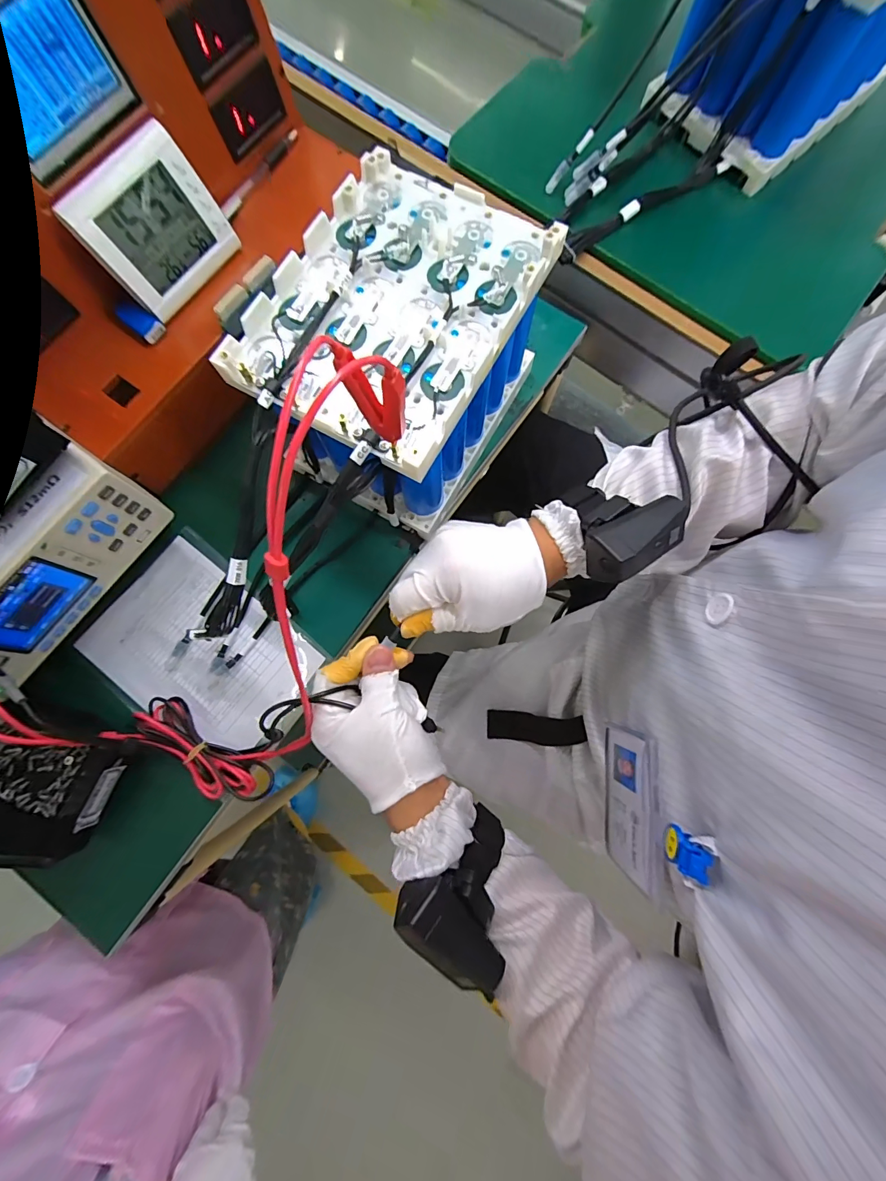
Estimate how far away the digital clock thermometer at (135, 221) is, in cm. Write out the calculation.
Opposite edges: (100, 162), (209, 279)
Real size ≈ 13.8 cm
Size in pixels = √((209 − 100)² + (279 − 162)²) = 160 px
Focal length ≈ 420 px
Distance from the camera = focal length × real size ÷ size in pixels = 420 × 13.8 ÷ 160 = 36.2 cm
